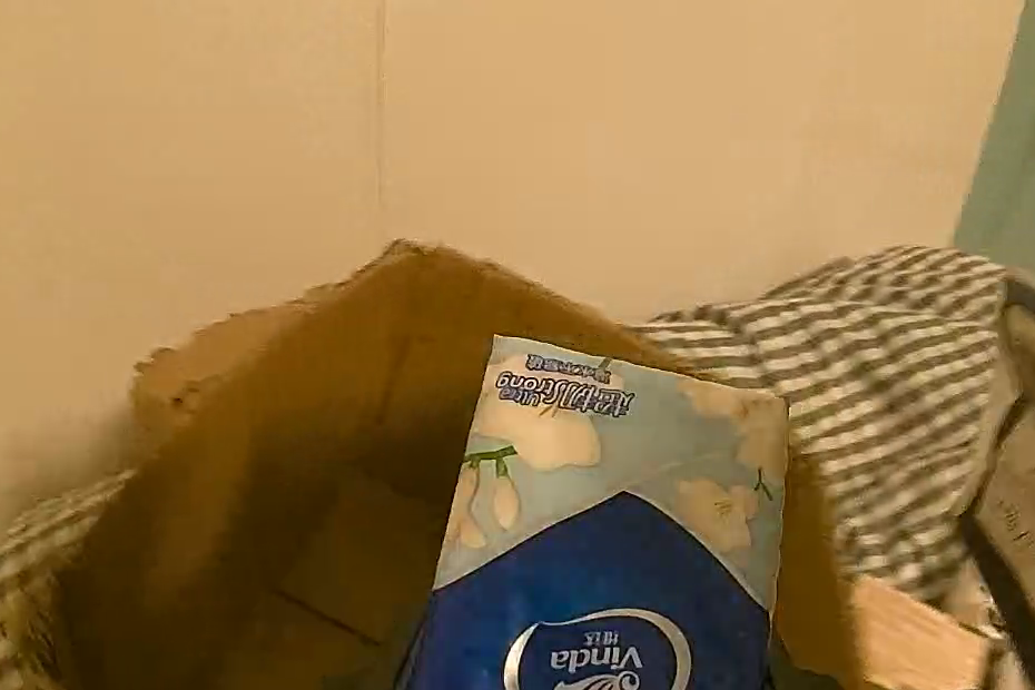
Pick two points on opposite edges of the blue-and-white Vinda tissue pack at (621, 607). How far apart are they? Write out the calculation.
True size ~ 4.9 cm
Opposite edges: (439, 568), (767, 640)
Apparent size = sqrt((767 - 439)**2 + (640 - 568)**2) = 336 px
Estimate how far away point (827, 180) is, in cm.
51.5
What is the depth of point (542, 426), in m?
0.11
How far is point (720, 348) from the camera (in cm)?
49.3
